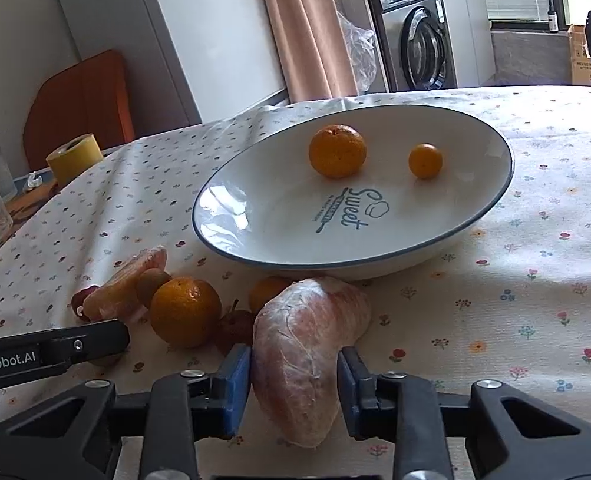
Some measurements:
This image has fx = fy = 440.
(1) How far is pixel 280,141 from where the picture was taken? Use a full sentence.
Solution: The depth at pixel 280,141 is 34.6 cm.
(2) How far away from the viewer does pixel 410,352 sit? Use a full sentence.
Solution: The depth of pixel 410,352 is 18.6 cm.
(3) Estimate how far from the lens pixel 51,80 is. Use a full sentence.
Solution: The estimated depth of pixel 51,80 from the camera is 115.9 cm.
